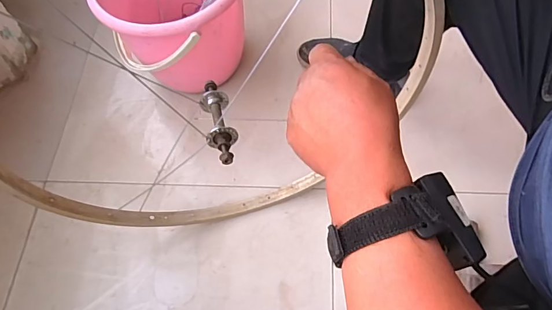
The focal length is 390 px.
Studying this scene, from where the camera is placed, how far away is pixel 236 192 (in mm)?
793

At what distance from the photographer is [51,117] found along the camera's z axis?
921 millimetres

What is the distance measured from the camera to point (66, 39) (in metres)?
1.01

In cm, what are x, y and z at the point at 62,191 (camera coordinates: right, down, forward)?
(-43.2, 7.4, 79.6)

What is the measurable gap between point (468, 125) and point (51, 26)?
3.335 ft

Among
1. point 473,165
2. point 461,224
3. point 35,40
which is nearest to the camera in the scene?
point 461,224

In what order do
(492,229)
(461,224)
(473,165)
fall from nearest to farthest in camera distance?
(461,224) < (492,229) < (473,165)

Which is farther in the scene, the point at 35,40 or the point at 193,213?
the point at 35,40

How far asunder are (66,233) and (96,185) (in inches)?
4.18

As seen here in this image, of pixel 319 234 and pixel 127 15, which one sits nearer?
pixel 319 234

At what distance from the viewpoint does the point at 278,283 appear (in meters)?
0.71

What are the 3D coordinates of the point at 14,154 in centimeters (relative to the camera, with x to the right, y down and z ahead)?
(-55.1, -0.2, 83.0)

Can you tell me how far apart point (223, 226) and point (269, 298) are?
16.0 cm

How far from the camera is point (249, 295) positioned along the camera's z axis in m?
0.70

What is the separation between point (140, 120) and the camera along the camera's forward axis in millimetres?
884

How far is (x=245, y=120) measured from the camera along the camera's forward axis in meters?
0.85

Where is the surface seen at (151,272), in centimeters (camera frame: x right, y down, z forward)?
(-22.9, 21.7, 72.9)

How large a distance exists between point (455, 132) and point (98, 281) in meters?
0.75

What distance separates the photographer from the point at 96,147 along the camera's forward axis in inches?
33.03

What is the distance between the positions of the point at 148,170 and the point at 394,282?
0.68 metres

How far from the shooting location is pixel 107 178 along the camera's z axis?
0.81 m

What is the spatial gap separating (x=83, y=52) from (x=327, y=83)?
2.953 ft
